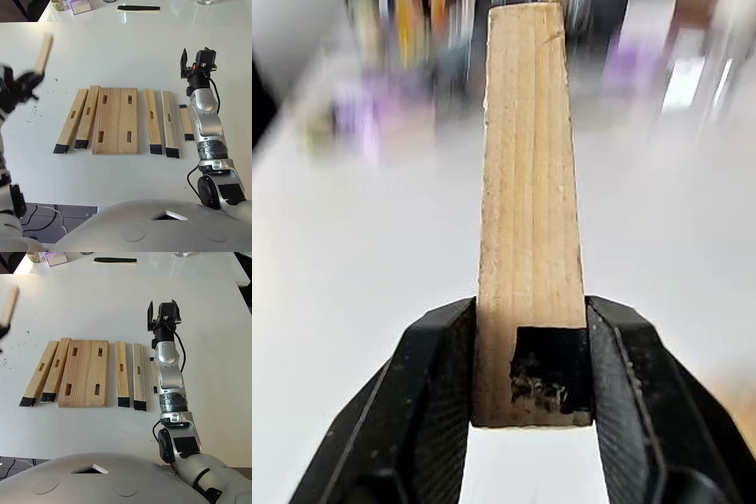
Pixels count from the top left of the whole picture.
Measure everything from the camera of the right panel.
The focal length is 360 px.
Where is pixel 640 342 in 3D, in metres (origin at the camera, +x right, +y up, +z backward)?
(0.025, -0.017, -0.066)

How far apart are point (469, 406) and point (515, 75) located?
0.354ft

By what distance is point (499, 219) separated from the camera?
10.4 centimetres

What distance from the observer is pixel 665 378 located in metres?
0.059

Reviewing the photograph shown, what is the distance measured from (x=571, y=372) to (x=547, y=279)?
24 mm

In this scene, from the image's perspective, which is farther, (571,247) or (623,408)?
(571,247)

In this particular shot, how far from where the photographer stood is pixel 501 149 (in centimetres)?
11.6

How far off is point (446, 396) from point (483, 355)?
0.021 metres

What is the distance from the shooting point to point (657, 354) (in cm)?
6.4

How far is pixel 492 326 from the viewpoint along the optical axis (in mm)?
89

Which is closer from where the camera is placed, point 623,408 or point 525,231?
point 623,408

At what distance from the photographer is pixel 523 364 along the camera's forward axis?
8.4 centimetres

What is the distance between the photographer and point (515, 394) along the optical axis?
8.2cm

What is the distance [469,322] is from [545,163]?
5.5 centimetres

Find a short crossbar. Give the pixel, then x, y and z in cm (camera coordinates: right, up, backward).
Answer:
(527, 187), at (0.7, 1.9, -10.9)

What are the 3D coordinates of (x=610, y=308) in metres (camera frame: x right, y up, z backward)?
(0.024, -0.013, -0.082)

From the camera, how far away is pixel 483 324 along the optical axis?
0.090 metres
